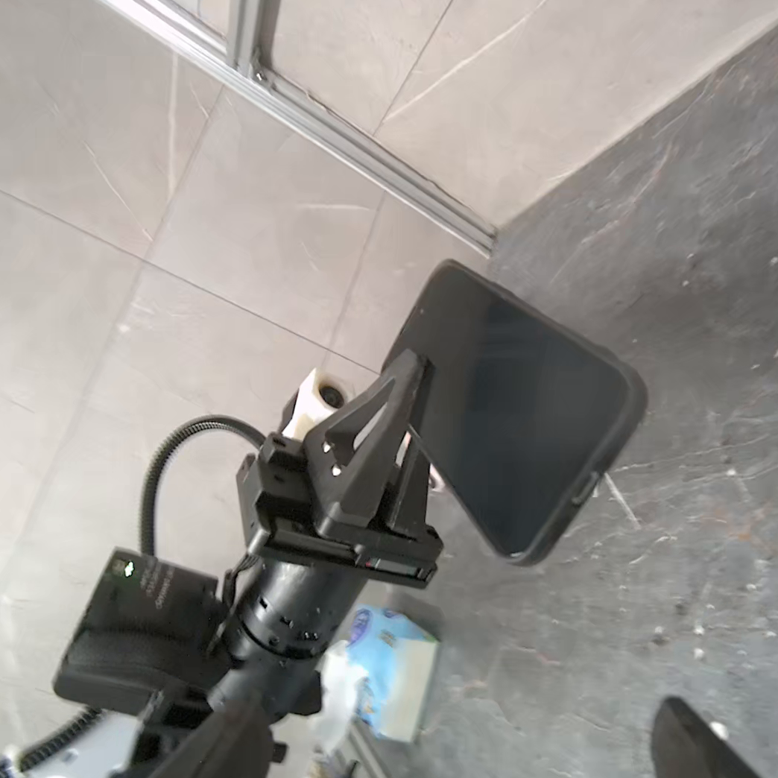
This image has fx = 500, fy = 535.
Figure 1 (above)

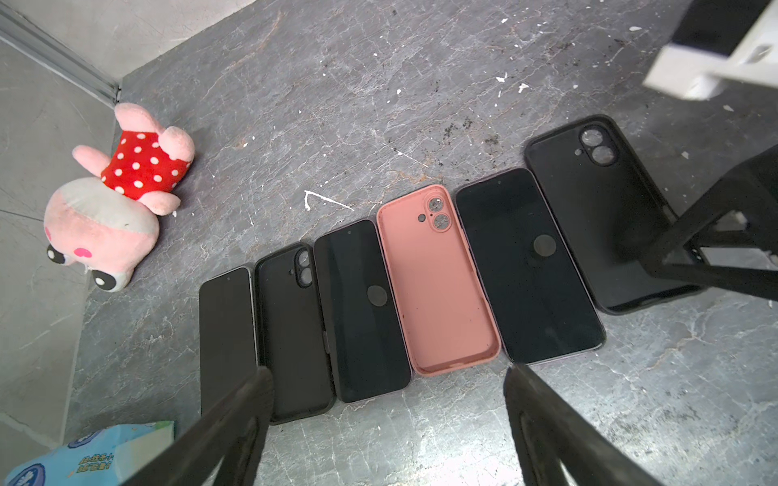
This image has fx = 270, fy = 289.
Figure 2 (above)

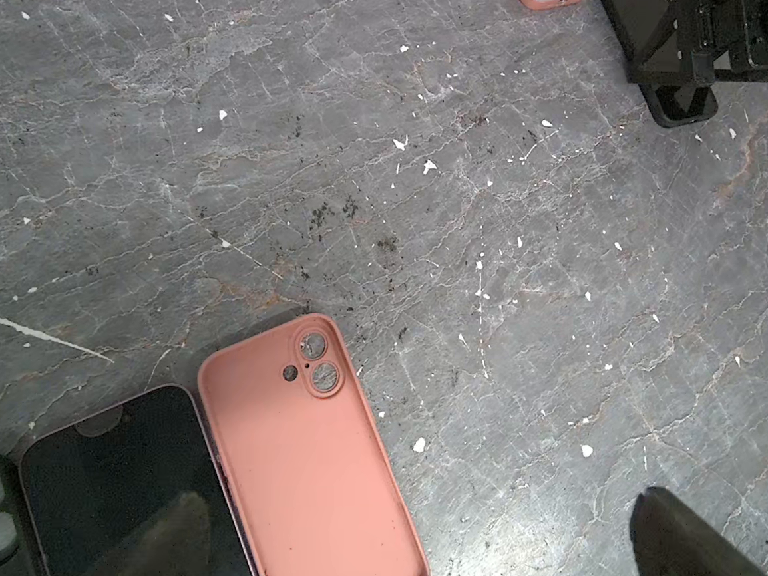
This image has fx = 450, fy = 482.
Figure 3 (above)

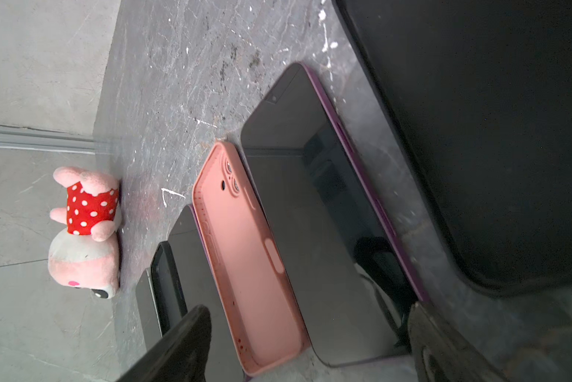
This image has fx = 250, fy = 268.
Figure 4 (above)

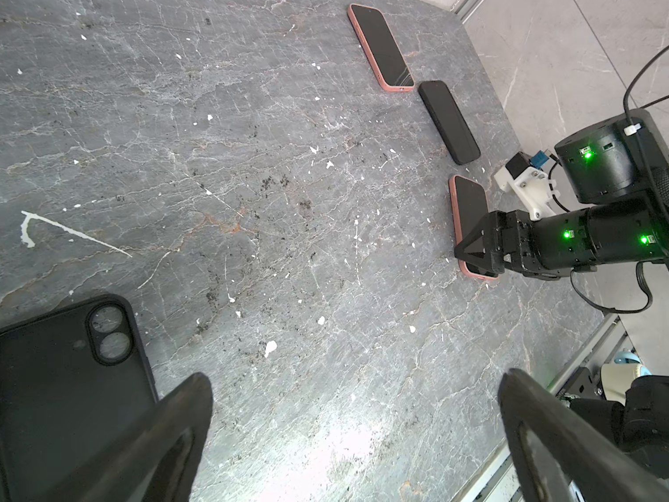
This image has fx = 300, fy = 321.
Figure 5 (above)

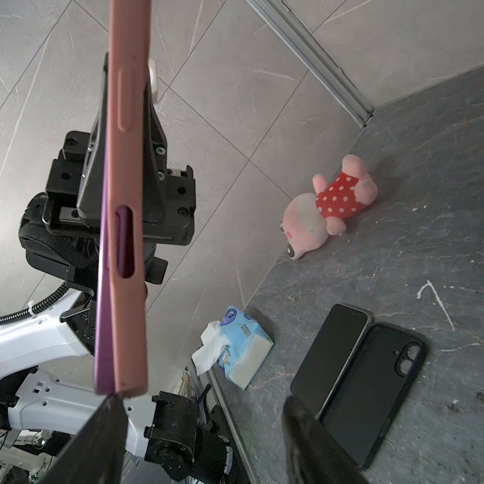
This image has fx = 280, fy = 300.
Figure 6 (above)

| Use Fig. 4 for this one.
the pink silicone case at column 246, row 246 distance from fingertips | 11 cm |
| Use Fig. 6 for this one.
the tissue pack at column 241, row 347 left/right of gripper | right |
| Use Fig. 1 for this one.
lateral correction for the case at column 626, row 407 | right |
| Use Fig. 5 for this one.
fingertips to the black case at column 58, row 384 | 21 cm |
